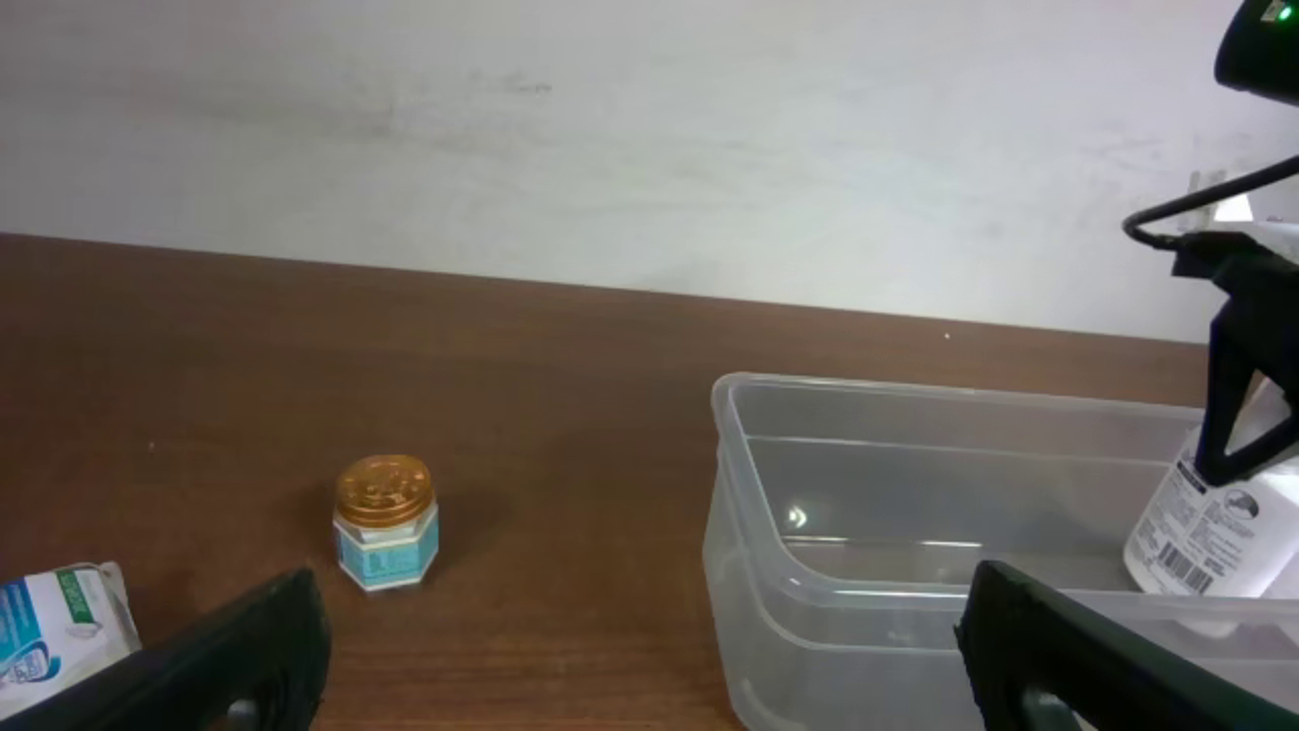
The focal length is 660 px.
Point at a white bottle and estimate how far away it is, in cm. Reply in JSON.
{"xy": [1210, 547], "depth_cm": 33.0}
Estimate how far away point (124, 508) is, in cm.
31.6
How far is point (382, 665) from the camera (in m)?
0.265
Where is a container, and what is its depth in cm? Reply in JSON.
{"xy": [890, 484], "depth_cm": 35.0}
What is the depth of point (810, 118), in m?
0.576
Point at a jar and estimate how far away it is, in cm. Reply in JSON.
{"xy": [386, 504], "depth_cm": 27.6}
